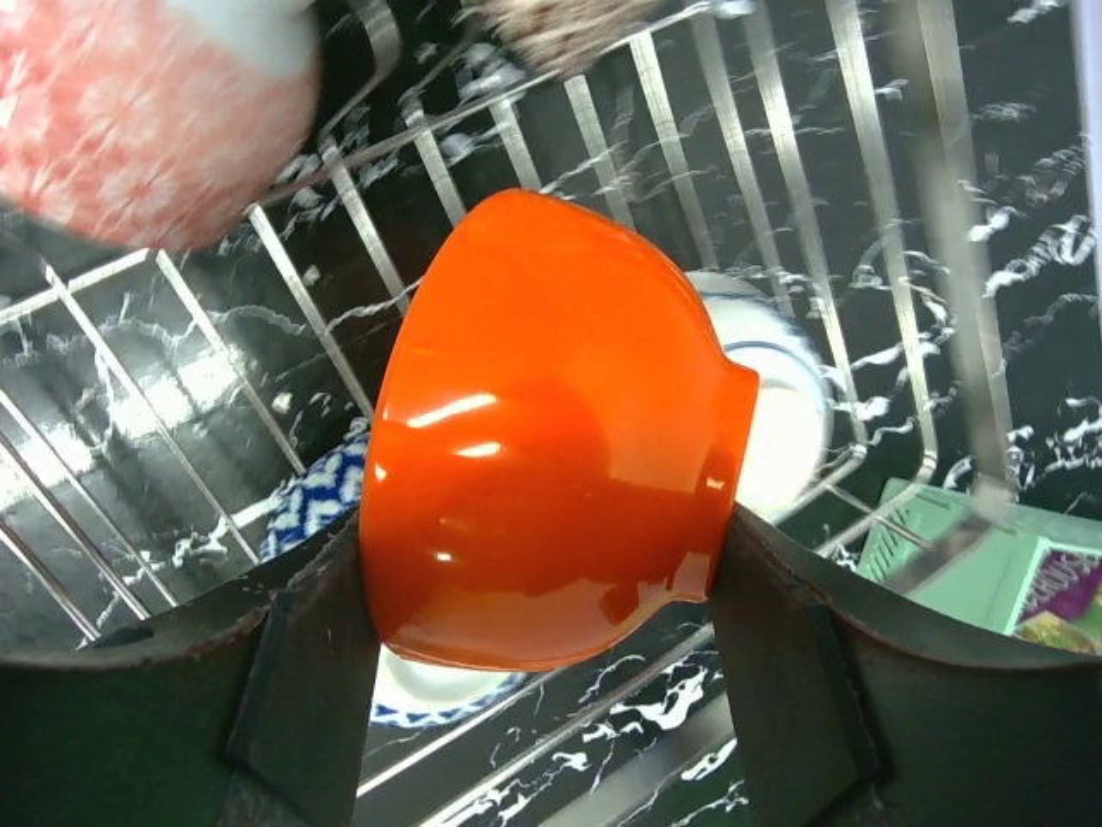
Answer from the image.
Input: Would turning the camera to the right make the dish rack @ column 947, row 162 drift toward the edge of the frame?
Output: no
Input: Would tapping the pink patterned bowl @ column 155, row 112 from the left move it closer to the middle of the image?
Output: yes
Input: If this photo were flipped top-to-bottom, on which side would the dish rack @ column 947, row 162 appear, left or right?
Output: right
